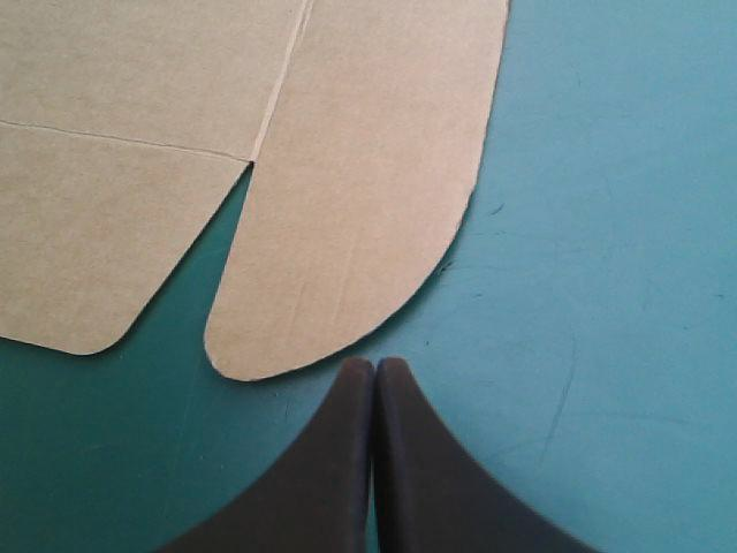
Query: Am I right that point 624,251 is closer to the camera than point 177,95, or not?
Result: yes
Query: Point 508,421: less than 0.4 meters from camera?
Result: yes
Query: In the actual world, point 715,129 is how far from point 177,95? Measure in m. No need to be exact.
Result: 0.23 meters or so.
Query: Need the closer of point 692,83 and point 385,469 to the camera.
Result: Point 385,469 is the nearer one.
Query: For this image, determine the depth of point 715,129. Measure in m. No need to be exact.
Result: The camera is 0.24 meters from point 715,129.
